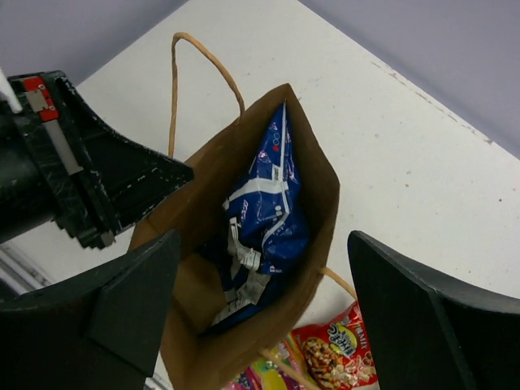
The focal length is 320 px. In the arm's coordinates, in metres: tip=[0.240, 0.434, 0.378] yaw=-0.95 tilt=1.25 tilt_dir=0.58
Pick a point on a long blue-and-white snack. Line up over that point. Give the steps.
Long blue-and-white snack: at (265, 220)
Where the gripper would land: (242, 286)
Offset right in the image ≈ 0.014 m
Offset up in the image ≈ 0.048 m
Image right, in the arm's axes = (cos(yaw), sin(yaw)) = (cos(-0.95), sin(-0.95)) = (0.582, -0.813)
Image up, in the arm's axes = (-sin(yaw), cos(yaw)) = (0.813, 0.582)
Move = offset right × image right + offset up × image up = 0.014 × (0.582, -0.813) + 0.048 × (0.813, 0.582) = (0.047, 0.017) m
New position = tip + move = (0.240, 0.434) + (0.047, 0.017) = (0.287, 0.451) m
Length of the move = √(0.047² + 0.017²) = 0.050 m
Lined up to begin with (within 0.02 m)? 0.050 ≥ 0.02, so no
